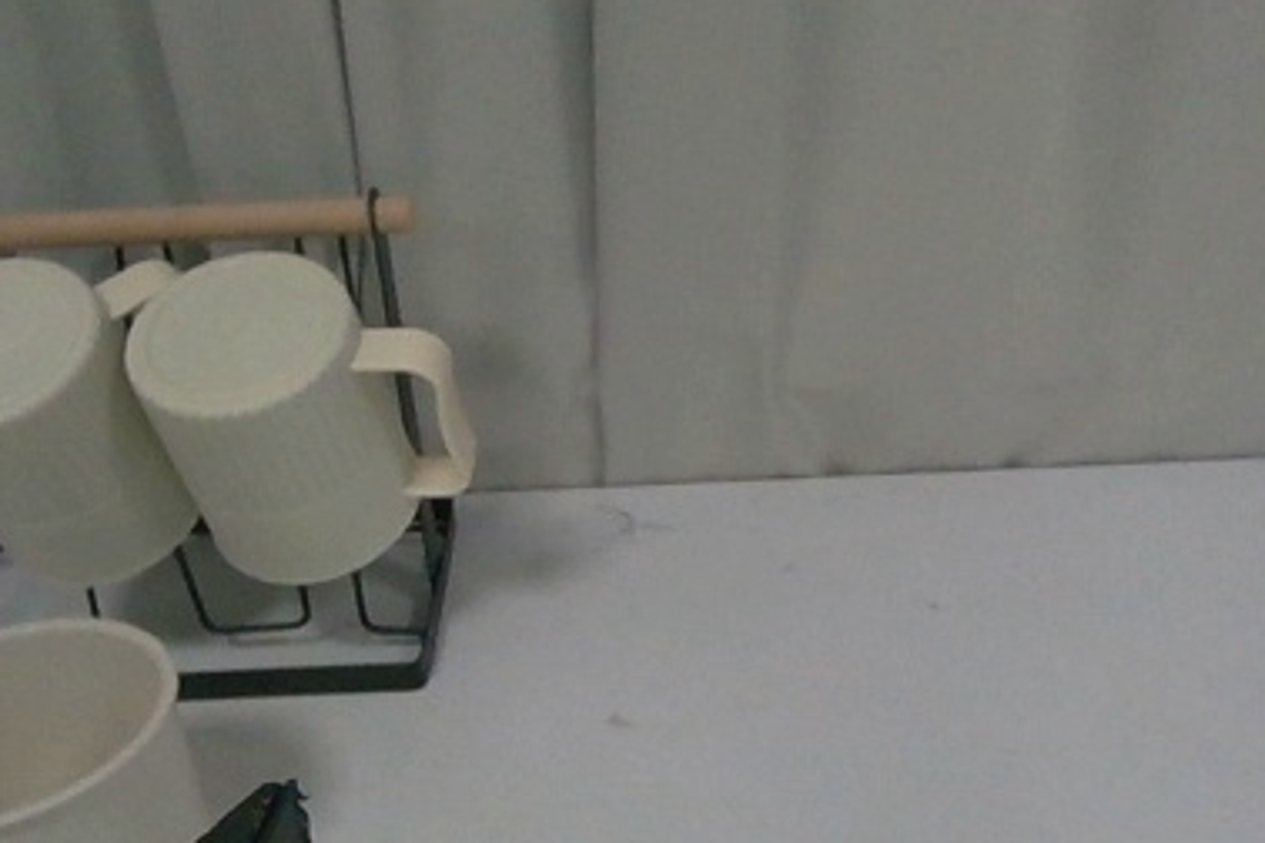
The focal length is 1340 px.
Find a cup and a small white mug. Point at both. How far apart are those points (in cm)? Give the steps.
Cup: pixel (18, 774), depth ≈ 42.6 cm
Small white mug: pixel (1, 359), depth ≈ 42.6 cm
Gap across the image ≈ 13.4 cm
Depth gap = 42.6 - 42.6 = 0.0 cm
Total distance = √(gap across the image² + depth gap²) = √(13.4² + 0.0²) = 13.4 cm
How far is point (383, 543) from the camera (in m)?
0.495
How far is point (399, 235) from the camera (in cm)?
52.2
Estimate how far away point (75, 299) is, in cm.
43.7
